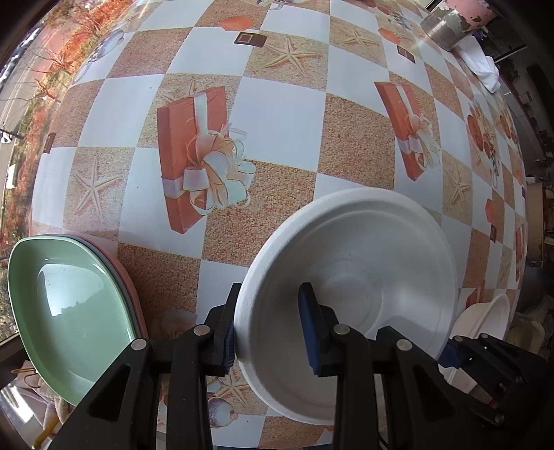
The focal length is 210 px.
* **deeper of the table located at column 270, row 103 and the pink plate located at column 131, row 287:** table
* **camera depth of the surface at column 262, row 92 (metres):** 0.12
* **sensor-to-white paper bowl located at column 350, row 273 distance (metres):** 0.12
* **the surface at column 378, row 221 depth (metres):** 0.09
* **the white paper bowl located at column 350, row 273 → the pink plate located at column 131, row 287 length (metres):** 0.13
* **distance camera to the surface at column 238, row 135 (metres):** 0.12
* **camera range to the surface at column 267, row 89 (metres):** 0.12
